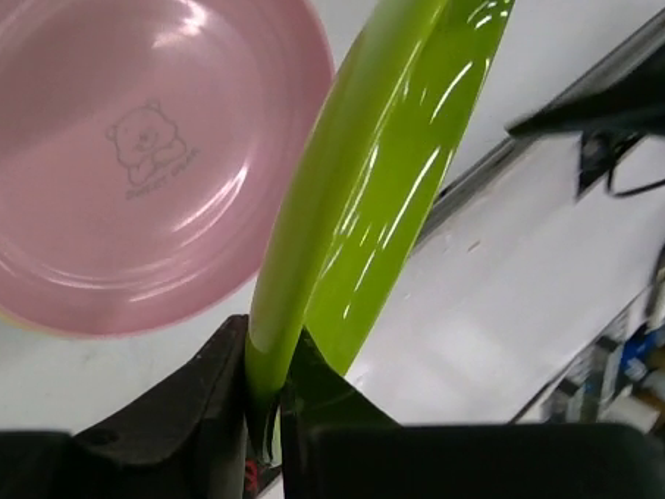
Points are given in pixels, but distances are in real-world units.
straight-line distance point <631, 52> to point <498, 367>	390 millimeters
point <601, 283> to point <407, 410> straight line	416 millimeters
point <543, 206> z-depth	636 millimeters
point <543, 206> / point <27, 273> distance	532 millimeters
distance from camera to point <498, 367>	752 millimeters
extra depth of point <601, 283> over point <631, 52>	257 millimeters
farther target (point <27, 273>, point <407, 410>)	point <407, 410>
